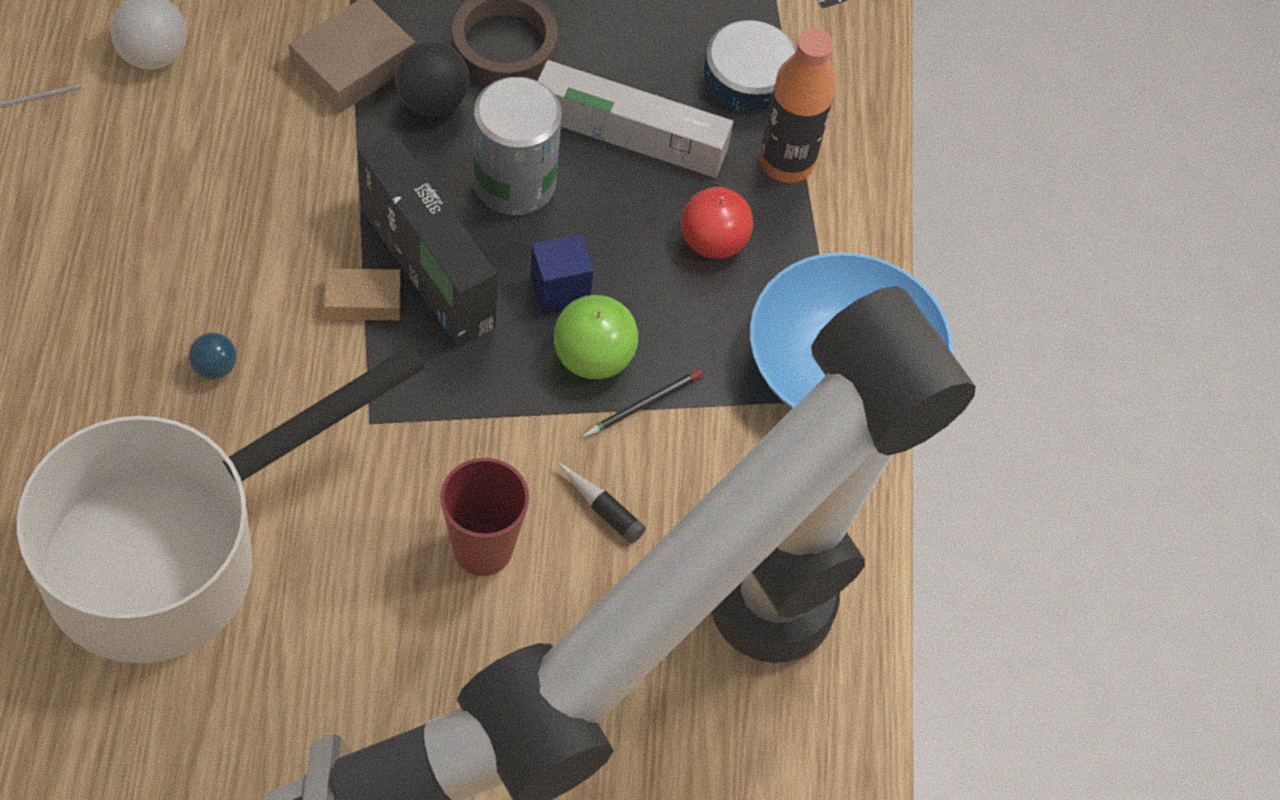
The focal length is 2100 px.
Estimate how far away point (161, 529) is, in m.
1.686
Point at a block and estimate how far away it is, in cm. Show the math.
Location: (560, 272)
Edges: (554, 239), (568, 304)
Size in the image = sqrt((568 - 554)**2 + (304 - 239)**2) = 66 px
Physical size ~ 5.9 cm
Depth = focal length * physical size / size in the image = 2100 * 5.9 / 66 = 187.7 cm
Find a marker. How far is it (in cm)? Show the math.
Location: (608, 508)
Edges: (559, 464), (639, 536)
Size in the image = sqrt((639 - 559)**2 + (536 - 464)**2) = 108 px
Physical size ~ 9.3 cm
Depth = focal length * physical size / size in the image = 2100 * 9.3 / 108 = 180.8 cm
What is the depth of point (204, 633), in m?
1.631
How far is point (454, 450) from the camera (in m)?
1.747
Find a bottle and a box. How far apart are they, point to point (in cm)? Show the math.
Bottle: pixel (799, 109), depth ~ 181.1 cm
Box: pixel (350, 54), depth ~ 189.5 cm
Offset across the image ~ 40.3 cm
Depth offset = 189.5 - 181.1 = 8.4 cm
Straight-line distance = sqrt(offset across the image**2 + depth offset**2) = sqrt(40.3**2 + 8.4**2) = 41.2 cm
